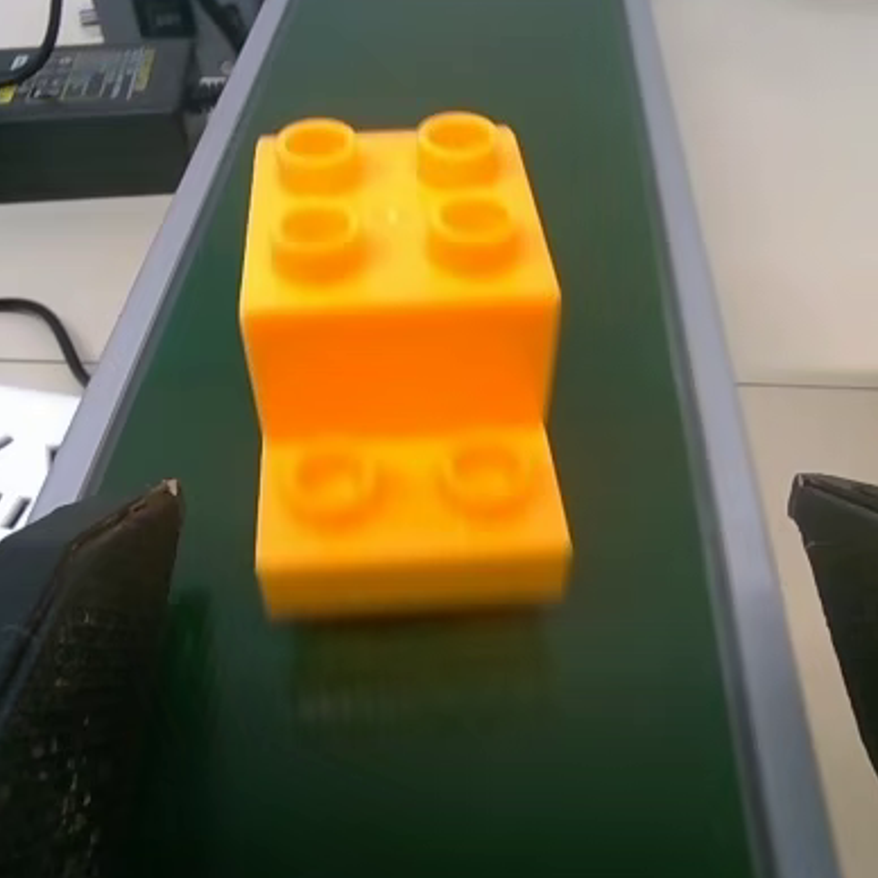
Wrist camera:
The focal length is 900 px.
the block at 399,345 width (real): 3 cm
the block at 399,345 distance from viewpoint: 9 cm
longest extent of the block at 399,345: 6 cm
